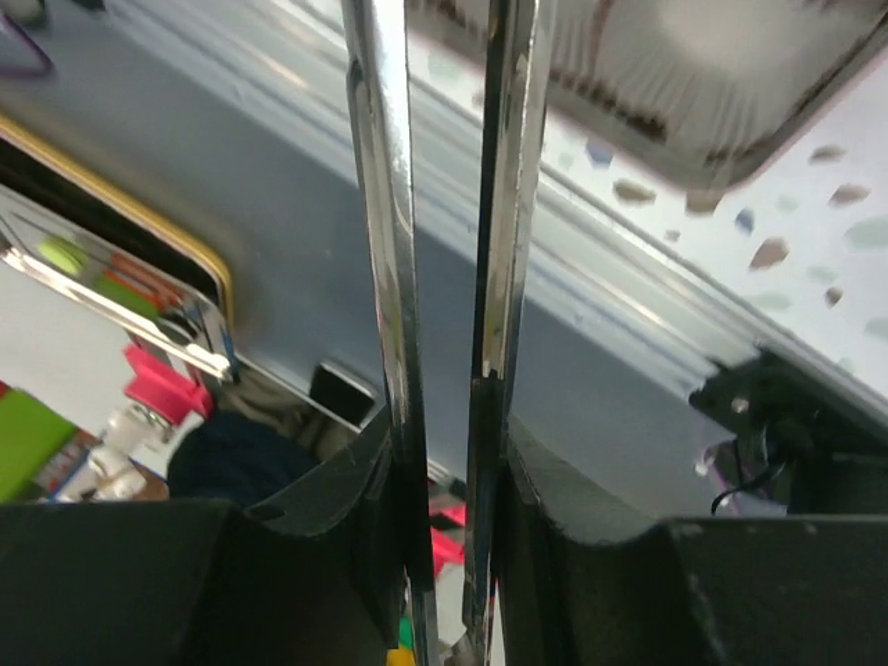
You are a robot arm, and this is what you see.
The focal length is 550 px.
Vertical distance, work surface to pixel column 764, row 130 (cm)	3.1
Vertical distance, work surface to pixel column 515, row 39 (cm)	14.6
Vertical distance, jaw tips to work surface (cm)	15.0
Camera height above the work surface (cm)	20.7
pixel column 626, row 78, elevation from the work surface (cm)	3.4
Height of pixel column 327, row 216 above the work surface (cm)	0.0
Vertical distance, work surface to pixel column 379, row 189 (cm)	16.3
